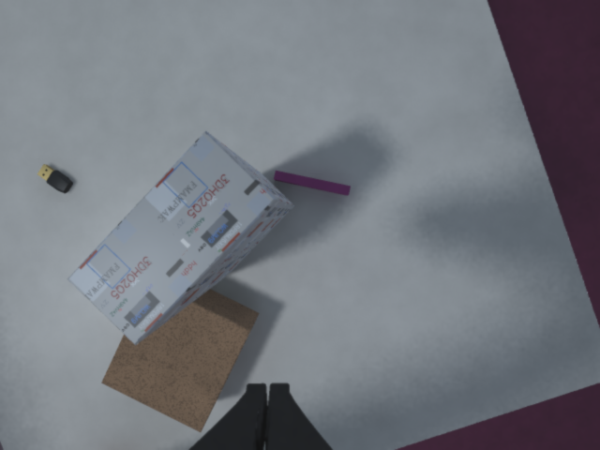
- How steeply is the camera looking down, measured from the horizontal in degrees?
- 87 deg
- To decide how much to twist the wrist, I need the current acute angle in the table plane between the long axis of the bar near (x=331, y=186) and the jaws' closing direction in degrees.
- 13 deg
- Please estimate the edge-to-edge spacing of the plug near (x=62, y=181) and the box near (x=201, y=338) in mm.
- 127 millimeters
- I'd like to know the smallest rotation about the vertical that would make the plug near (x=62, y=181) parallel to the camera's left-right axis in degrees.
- 35 deg
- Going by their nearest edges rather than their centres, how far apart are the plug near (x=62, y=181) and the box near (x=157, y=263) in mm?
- 131 millimeters
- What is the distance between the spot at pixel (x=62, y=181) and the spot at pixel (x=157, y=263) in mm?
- 236 millimeters
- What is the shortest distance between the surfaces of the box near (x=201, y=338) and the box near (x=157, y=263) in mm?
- 19 millimeters
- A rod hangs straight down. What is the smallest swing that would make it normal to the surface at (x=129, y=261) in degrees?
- 0 deg
